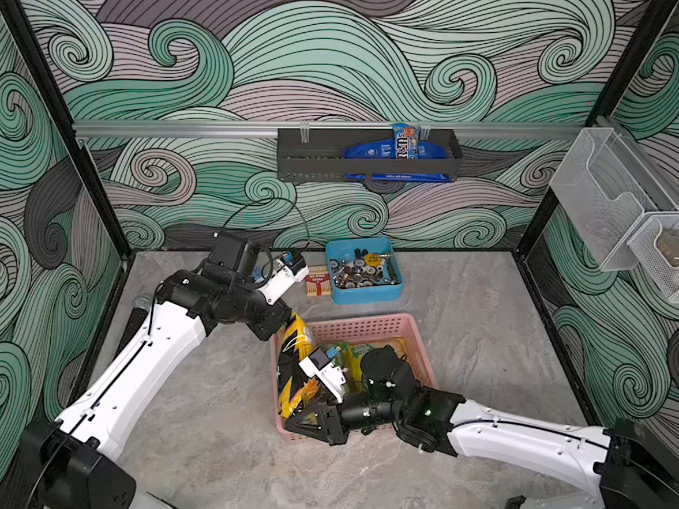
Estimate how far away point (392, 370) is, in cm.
59.1
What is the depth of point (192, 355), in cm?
101.0
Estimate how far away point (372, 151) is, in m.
0.949
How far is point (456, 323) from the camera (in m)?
1.071
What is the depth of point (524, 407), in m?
0.927
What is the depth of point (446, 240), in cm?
125.4
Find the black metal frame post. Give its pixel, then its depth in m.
(93, 172), 1.062 m
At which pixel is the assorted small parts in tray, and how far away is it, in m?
(365, 270), 1.174 m
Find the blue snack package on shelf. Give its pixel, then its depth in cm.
(405, 144), 91.5 cm
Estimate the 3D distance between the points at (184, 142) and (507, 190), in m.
0.848
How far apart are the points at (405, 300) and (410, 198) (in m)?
0.280
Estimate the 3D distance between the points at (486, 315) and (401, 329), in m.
0.249
